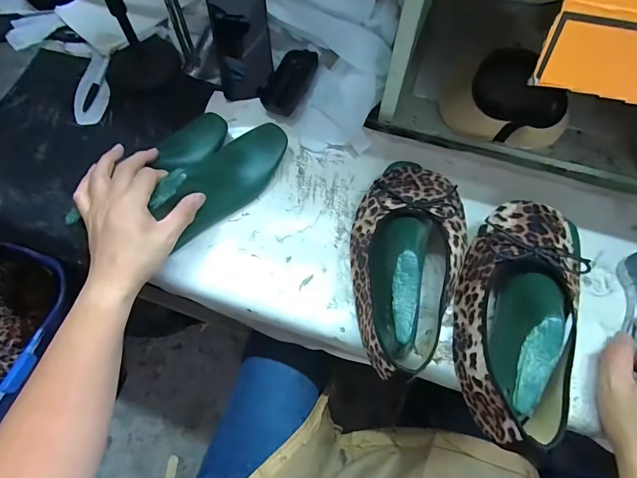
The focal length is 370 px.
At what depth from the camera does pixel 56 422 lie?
30.3cm

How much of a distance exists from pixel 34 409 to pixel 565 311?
1.648 ft

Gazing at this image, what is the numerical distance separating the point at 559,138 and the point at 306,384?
0.475 meters

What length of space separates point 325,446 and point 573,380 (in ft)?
1.057

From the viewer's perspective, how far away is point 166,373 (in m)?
1.114

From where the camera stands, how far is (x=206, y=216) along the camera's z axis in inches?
17.54

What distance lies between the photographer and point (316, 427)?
0.492 meters

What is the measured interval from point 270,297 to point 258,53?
0.345 m

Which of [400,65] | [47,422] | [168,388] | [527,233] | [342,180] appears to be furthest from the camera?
[168,388]

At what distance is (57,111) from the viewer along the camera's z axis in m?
0.535

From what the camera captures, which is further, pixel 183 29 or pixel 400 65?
pixel 183 29

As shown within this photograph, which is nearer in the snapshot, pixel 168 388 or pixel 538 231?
pixel 538 231

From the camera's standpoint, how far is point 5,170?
0.529 meters

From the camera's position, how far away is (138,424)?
0.974 metres

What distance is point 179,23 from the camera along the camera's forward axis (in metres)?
0.496

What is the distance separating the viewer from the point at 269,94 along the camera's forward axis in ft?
1.778

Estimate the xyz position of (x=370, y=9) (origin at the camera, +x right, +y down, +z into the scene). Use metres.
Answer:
(0.070, -0.319, 0.522)

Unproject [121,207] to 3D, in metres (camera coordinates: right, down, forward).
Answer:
(-0.201, -0.032, 0.362)

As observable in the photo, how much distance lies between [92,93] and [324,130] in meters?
0.361

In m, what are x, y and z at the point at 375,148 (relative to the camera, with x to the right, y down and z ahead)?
(0.078, -0.125, 0.517)

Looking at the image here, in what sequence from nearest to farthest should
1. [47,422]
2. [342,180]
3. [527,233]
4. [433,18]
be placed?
[47,422] < [527,233] < [342,180] < [433,18]

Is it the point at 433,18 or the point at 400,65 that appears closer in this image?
the point at 400,65

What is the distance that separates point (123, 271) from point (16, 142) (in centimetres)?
36.0
